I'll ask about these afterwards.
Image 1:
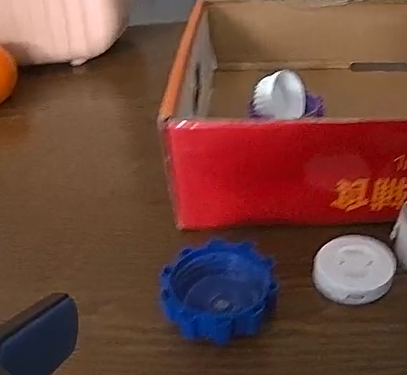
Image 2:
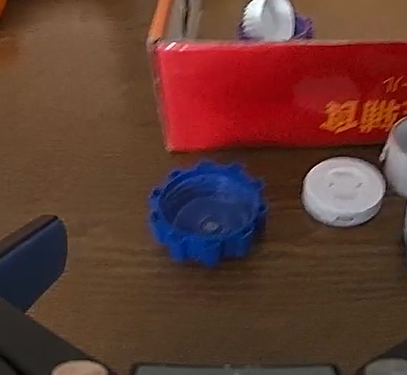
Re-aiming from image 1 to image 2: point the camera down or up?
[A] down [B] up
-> A
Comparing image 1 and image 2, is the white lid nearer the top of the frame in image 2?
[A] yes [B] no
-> A
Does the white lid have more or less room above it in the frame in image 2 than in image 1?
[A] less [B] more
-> A
